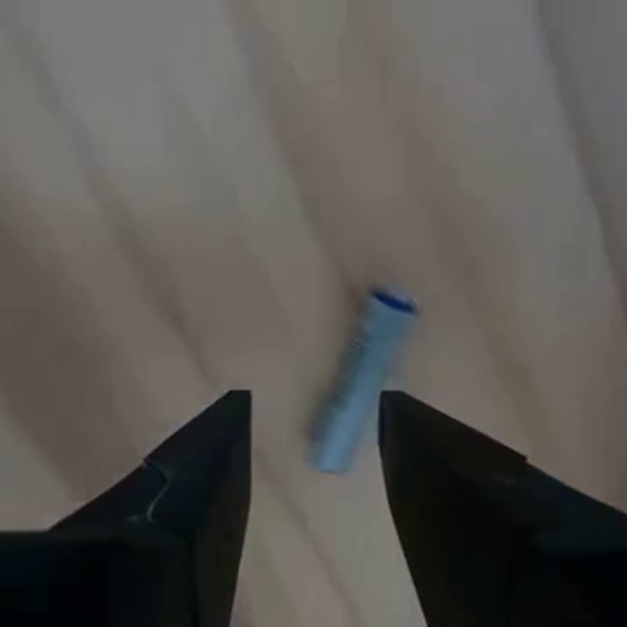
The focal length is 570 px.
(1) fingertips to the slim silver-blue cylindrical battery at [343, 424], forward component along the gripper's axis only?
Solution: 1.0 in
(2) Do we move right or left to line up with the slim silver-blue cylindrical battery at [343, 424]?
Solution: right
